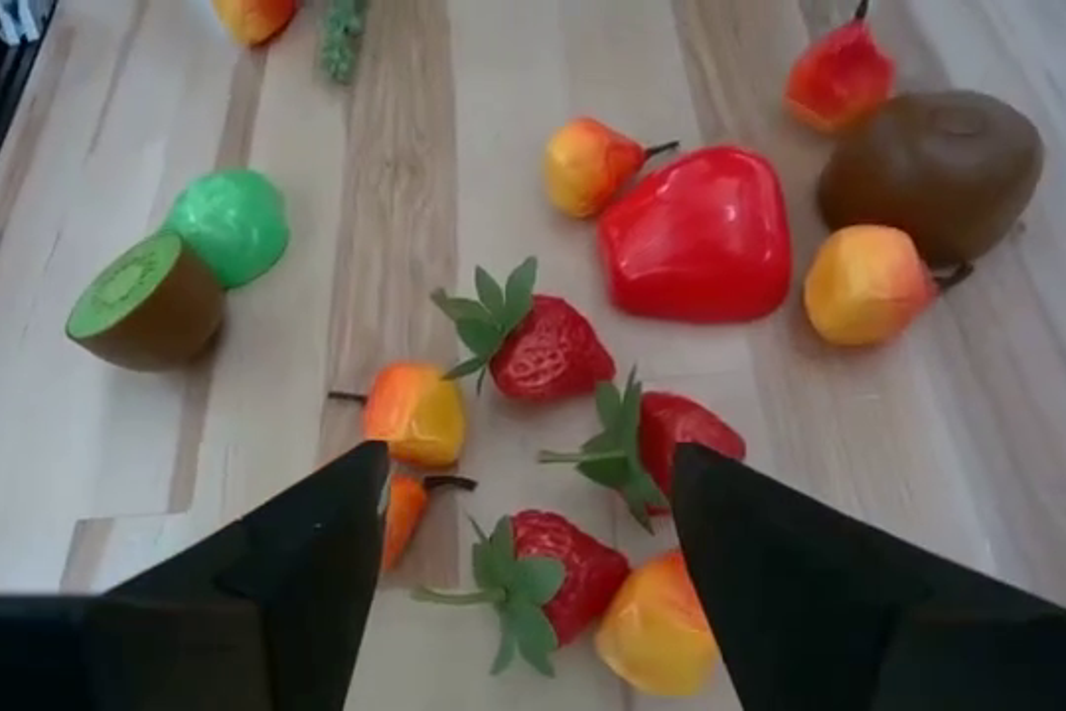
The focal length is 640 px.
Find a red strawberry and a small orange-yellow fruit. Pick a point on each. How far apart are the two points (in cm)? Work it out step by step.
Red strawberry: pixel (551, 575), depth ≈ 14.2 cm
Small orange-yellow fruit: pixel (871, 289), depth ≈ 15.9 cm
Gap across the image ≈ 10.5 cm
Depth gap = 15.9 - 14.2 = 1.7 cm
Total distance = √(gap across the image² + depth gap²) = √(10.5² + 1.7²) = 10.6 cm
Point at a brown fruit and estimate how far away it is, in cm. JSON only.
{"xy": [932, 170], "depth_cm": 16.7}
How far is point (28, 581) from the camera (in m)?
0.21
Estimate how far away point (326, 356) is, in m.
0.22
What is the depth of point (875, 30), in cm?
22.3
